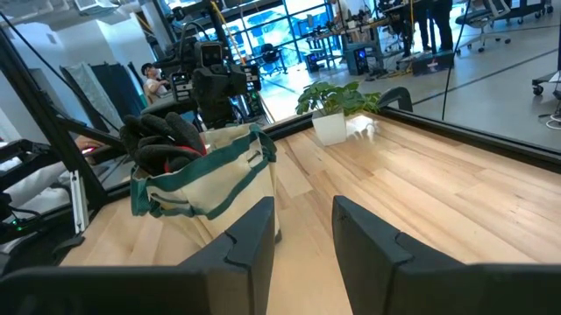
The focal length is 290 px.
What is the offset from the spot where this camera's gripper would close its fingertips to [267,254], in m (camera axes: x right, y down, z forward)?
(-0.014, 0.008, -0.030)

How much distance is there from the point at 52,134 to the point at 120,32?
4.68 metres

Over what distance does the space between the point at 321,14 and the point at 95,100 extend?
368.6 cm

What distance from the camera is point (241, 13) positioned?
14.989ft

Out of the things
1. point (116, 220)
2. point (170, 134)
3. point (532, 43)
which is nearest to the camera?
point (170, 134)

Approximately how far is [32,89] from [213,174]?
0.56 meters

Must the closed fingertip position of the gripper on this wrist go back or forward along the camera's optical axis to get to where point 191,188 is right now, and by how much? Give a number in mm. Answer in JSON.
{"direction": "forward", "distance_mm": 197}

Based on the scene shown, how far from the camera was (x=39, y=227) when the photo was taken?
2.259 feet

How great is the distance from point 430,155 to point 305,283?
299 mm

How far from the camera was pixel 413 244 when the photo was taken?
68 mm

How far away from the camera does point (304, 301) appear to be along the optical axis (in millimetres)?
281

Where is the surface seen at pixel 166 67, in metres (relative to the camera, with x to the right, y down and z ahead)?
(-0.236, -0.194, 0.599)

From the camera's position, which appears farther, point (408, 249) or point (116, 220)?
point (116, 220)

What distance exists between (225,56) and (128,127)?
0.988ft

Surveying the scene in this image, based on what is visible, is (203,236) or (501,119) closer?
(203,236)

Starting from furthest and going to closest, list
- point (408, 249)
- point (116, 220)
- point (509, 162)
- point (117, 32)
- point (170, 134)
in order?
point (117, 32)
point (116, 220)
point (509, 162)
point (170, 134)
point (408, 249)

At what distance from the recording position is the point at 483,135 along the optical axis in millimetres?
434

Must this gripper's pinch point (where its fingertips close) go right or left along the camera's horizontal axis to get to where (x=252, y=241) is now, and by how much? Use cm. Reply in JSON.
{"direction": "left", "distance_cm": 1.7}

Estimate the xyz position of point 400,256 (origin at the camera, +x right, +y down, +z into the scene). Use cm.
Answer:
(2.7, 2.2, 6.3)

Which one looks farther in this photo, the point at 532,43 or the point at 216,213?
the point at 532,43

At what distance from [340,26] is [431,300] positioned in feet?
17.29

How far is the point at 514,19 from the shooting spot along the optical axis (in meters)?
4.43

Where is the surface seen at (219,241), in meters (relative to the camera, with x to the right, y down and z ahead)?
(-0.014, 0.020, 0.068)

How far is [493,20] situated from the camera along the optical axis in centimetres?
410.1

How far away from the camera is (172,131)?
0.34 meters

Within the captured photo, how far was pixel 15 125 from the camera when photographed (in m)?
3.46

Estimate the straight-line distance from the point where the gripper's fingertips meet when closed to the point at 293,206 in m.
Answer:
0.34
